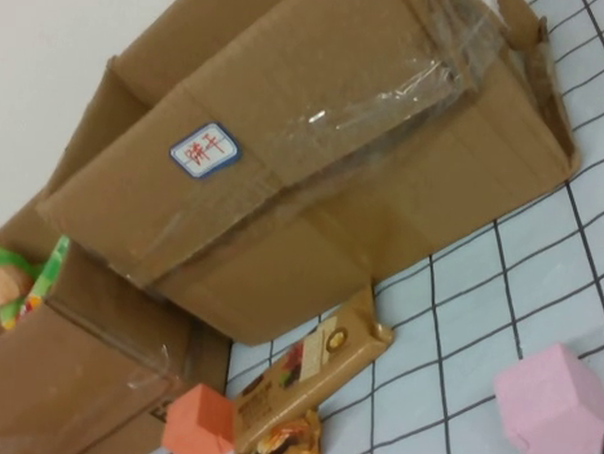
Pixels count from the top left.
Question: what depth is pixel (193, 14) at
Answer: Approximately 0.580 m.

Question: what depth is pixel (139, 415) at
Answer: Approximately 0.566 m.

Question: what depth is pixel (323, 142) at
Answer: Approximately 0.423 m.

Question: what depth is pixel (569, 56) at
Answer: Approximately 0.524 m.

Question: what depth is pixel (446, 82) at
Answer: Approximately 0.391 m.

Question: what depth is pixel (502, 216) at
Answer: Approximately 0.472 m.

